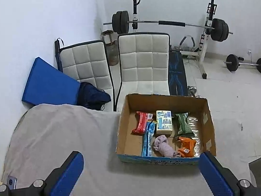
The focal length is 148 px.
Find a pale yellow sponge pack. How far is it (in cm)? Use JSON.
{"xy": [163, 122], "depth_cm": 54.7}
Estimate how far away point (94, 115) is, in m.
0.631
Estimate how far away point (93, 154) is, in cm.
52.5
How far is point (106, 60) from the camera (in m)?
1.002
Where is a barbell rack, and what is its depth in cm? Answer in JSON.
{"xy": [171, 23], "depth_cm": 148.9}
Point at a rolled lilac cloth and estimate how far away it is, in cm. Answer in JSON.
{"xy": [164, 146], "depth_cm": 49.3}
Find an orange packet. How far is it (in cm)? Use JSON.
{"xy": [185, 147], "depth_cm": 49.6}
